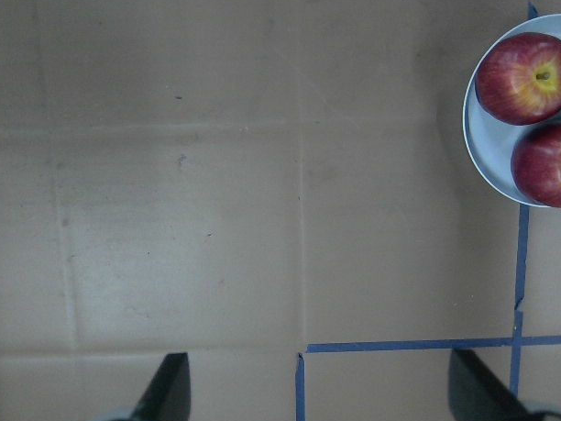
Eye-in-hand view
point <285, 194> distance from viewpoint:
43.3 centimeters
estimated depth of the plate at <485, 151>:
41.8 centimeters
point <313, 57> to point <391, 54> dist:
7.6 centimeters
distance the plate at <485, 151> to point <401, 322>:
19.5 centimeters
